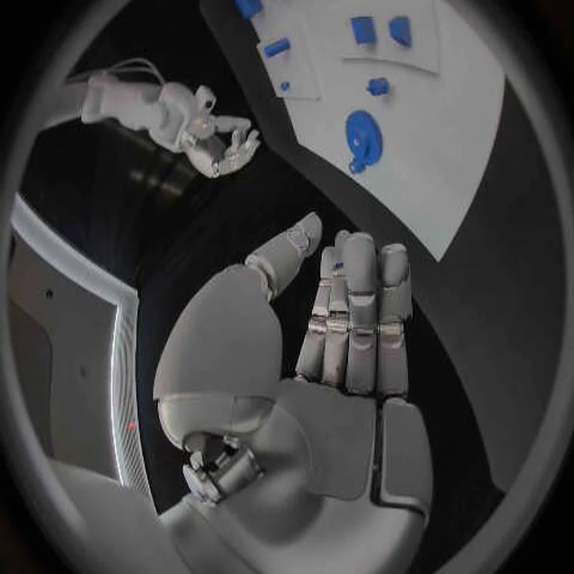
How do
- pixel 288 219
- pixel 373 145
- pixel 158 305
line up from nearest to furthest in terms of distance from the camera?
pixel 373 145
pixel 288 219
pixel 158 305

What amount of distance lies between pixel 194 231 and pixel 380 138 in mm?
1343

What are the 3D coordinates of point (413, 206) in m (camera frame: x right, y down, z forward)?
(0.158, -0.084, 0.163)

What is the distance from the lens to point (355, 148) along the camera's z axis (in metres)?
0.17

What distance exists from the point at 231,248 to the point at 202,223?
0.46 meters

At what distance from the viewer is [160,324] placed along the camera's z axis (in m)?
1.02

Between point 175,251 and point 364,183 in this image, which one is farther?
point 175,251

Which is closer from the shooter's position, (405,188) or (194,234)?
(405,188)

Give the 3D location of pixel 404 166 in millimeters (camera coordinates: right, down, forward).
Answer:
(134, -113, 141)

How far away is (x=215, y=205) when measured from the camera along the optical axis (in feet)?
3.68

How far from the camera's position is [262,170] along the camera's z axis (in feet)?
3.36

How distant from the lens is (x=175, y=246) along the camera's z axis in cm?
122.2

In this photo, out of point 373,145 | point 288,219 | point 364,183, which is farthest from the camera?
point 288,219

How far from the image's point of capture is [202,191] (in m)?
1.11

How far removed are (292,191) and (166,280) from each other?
114.1cm

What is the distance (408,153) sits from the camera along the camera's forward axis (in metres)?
0.12

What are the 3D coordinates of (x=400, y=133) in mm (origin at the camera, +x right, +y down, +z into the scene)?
(118, -132, 119)

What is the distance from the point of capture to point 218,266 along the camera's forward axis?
0.91 metres

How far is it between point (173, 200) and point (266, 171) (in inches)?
30.05

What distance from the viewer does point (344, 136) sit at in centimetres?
20.1

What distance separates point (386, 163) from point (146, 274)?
195.0cm

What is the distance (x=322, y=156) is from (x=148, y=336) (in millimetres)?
1569
